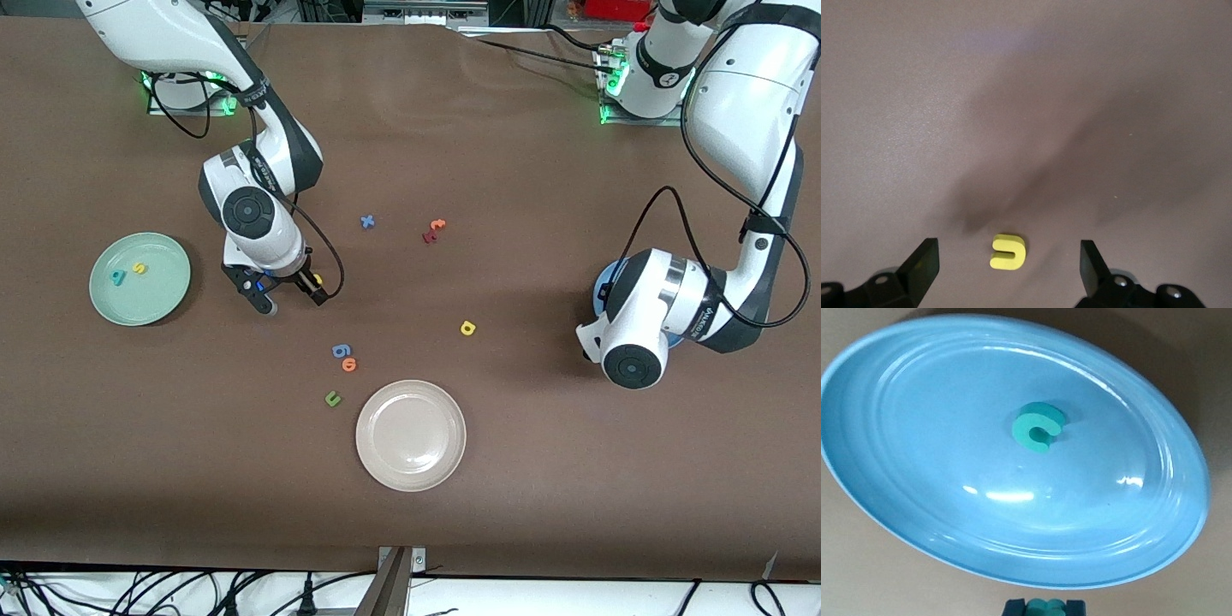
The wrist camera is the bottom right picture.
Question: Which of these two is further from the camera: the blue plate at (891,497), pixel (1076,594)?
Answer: pixel (1076,594)

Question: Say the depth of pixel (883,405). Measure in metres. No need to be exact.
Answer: 0.20 m

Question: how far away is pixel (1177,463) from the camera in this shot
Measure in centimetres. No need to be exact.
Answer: 17 cm

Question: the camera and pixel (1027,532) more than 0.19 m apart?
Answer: yes

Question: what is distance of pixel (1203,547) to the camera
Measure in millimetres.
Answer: 246 mm

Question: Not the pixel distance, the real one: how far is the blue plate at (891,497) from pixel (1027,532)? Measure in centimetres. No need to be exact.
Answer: 9 cm

